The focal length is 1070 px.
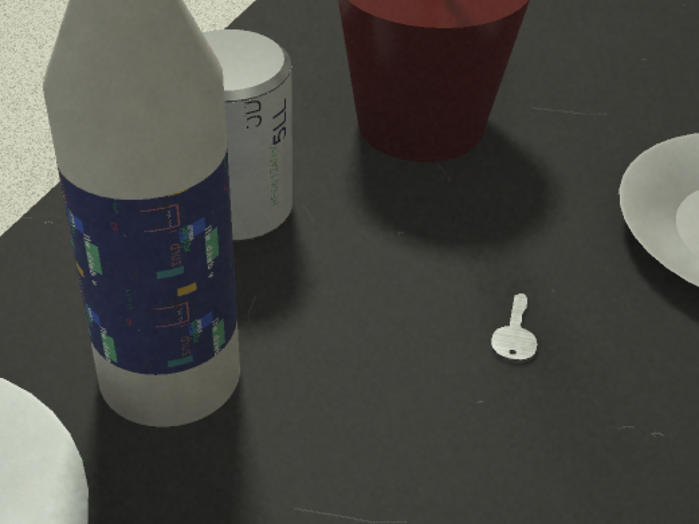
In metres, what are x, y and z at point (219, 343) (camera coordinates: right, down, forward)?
(-0.065, 0.041, 0.531)

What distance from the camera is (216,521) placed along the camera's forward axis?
1.667 ft

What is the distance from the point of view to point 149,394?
533mm

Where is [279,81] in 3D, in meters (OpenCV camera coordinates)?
(-0.039, -0.101, 0.597)

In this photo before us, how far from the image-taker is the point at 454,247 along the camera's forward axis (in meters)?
0.659

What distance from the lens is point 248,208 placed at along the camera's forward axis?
63.7cm

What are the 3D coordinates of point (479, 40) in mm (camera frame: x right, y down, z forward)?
(78, -134, 648)

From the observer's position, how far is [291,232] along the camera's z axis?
665mm

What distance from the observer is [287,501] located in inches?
20.39

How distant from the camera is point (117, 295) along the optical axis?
488 millimetres

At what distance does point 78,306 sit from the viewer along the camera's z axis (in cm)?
61.2

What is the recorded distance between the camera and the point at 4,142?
1738mm
